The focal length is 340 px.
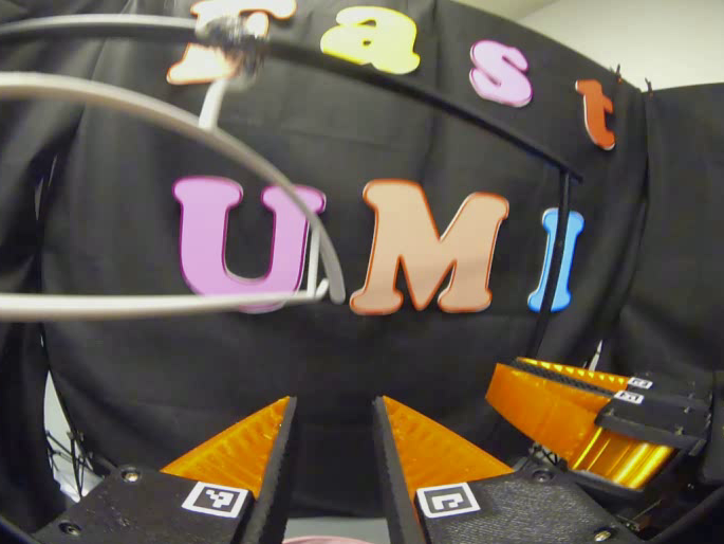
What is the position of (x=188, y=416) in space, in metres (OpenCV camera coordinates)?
(-0.390, 0.387, 0.638)

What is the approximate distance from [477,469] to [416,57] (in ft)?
2.68

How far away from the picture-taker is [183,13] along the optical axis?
0.51 meters

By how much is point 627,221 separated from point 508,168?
0.41 metres

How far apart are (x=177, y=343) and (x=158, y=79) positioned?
0.67 metres

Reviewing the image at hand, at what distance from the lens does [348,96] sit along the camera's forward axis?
610 millimetres

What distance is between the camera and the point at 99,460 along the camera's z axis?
2.111ft

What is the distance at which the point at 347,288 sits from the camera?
64.7 centimetres

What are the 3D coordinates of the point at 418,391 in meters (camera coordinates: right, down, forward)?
(0.127, 0.303, 0.707)

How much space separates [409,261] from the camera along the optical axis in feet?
2.11

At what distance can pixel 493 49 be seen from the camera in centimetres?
64.1

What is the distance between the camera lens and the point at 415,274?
64.9 centimetres

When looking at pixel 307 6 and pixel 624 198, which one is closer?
pixel 307 6

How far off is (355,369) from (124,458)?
0.77 m

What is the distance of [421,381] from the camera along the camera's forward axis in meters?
0.70

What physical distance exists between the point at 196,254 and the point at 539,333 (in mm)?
624

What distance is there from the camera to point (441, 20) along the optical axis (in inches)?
24.12

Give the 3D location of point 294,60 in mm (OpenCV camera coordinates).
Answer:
(-40, -146, 165)

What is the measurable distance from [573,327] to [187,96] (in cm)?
108.9

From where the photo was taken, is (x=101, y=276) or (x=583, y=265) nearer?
(x=101, y=276)
